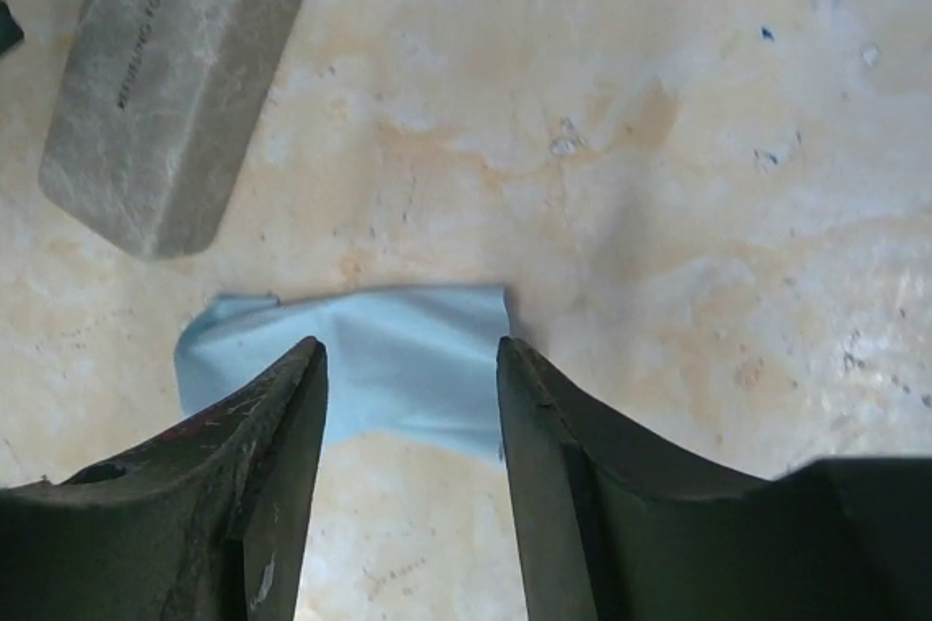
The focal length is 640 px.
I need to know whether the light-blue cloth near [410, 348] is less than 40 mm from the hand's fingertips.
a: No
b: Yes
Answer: a
